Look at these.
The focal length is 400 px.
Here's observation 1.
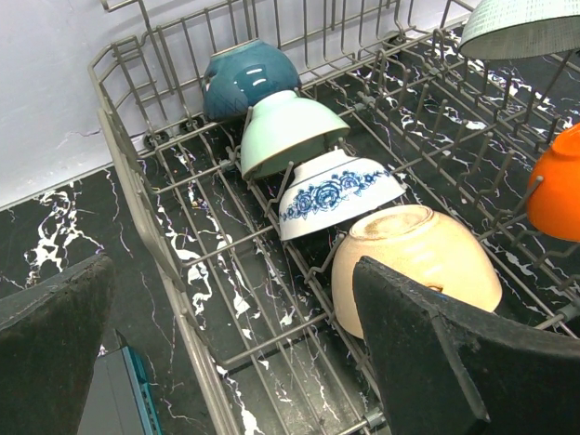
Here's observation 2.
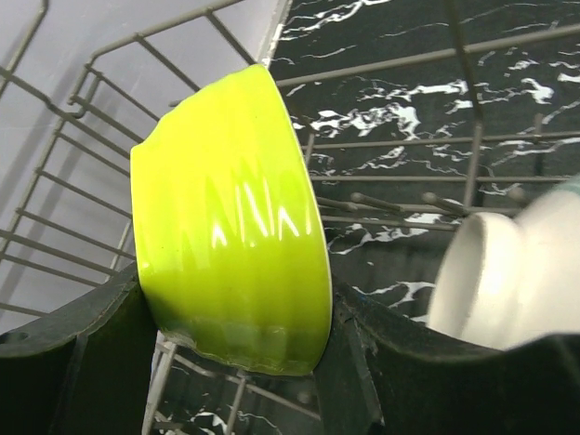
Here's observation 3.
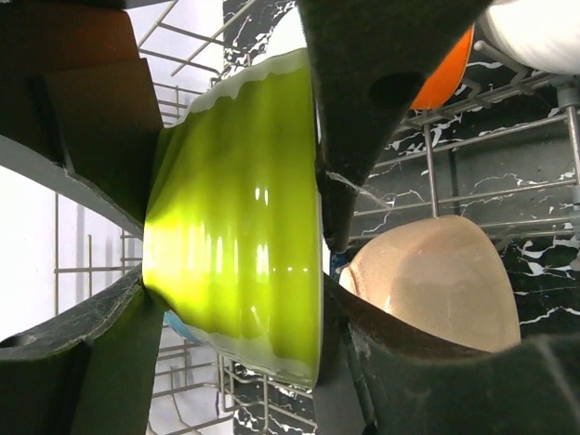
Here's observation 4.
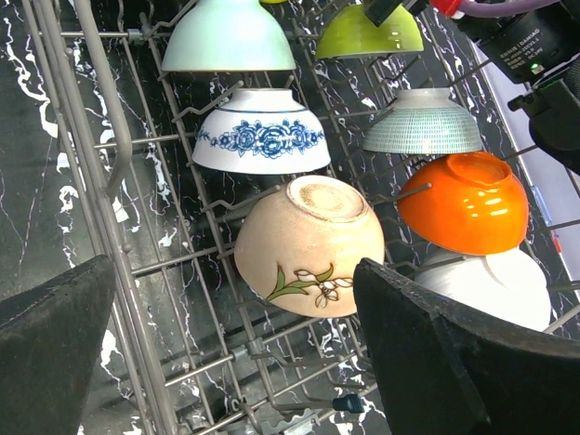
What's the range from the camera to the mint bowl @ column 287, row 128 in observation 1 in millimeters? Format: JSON {"value_mm": 372}
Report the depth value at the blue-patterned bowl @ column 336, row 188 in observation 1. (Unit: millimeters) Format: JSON {"value_mm": 320}
